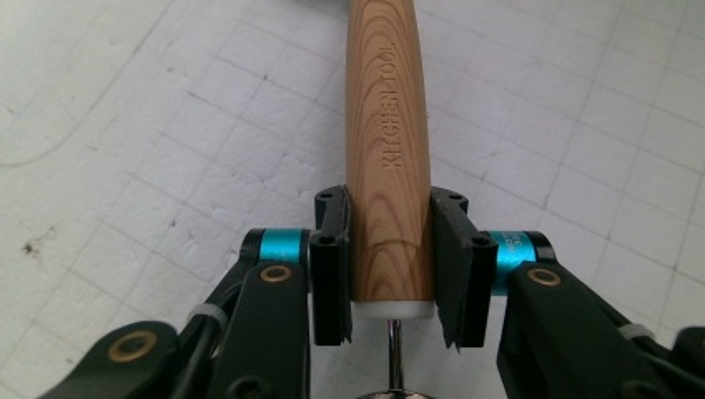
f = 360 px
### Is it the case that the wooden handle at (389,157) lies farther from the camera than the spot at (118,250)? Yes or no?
no

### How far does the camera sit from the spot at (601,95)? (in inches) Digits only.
5.6

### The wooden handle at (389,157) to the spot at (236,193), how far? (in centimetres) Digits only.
7.3

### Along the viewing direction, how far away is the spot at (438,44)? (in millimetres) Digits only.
149

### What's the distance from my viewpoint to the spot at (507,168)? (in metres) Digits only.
0.136

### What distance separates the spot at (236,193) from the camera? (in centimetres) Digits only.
13.5

